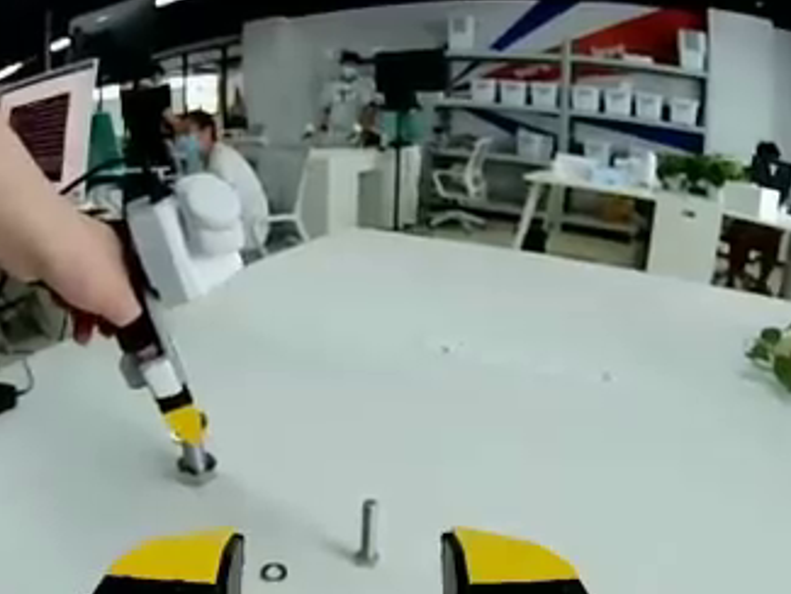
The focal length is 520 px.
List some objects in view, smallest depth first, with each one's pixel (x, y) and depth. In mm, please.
- metal bolt: [368, 556]; 337 mm
- green potted plant: [702, 176]; 2579 mm
- white storage bin: [692, 45]; 3619 mm
- white storage bin: [648, 105]; 4081 mm
- white storage bin: [585, 98]; 4459 mm
- white storage bin: [543, 93]; 4712 mm
- white office chair: [456, 188]; 4742 mm
- white storage bin: [517, 93]; 4898 mm
- white storage bin: [531, 144]; 4939 mm

